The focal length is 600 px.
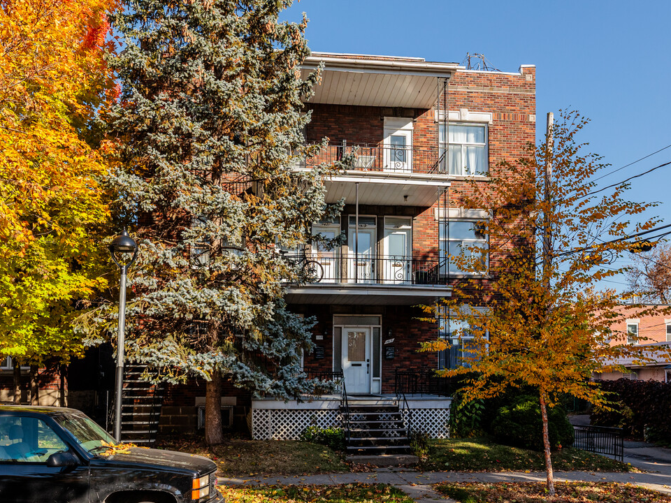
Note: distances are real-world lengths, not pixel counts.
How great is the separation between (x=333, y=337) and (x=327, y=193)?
464cm

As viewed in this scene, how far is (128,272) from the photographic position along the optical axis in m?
13.7

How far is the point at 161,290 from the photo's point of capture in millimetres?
13667

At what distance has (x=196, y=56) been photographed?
566 inches

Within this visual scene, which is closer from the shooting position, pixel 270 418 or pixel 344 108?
pixel 270 418

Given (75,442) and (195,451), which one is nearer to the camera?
(75,442)

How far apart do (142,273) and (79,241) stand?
67.5 inches

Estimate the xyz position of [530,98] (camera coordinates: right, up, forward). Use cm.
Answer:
(693, 542, 2125)

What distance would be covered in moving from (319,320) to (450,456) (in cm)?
670

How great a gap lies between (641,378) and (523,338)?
105 feet

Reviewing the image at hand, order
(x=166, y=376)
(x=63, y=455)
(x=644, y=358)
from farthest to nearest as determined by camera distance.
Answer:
(x=166, y=376)
(x=644, y=358)
(x=63, y=455)

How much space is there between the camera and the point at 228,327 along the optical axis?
15033mm

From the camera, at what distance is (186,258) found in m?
15.0

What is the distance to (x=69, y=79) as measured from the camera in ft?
40.7

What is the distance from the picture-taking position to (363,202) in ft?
65.6

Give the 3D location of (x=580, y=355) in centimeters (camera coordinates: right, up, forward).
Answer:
(446, -189, 1087)

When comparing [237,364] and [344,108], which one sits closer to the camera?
[237,364]

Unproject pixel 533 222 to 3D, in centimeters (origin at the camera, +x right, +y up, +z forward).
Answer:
(384, 56, 1161)

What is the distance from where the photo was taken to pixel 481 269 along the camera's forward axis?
11.2m

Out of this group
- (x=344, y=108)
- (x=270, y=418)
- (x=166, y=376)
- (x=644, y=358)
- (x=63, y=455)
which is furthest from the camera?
(x=344, y=108)

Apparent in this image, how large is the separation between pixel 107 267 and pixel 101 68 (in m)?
5.15

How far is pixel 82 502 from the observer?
676 cm

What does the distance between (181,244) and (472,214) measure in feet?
35.4
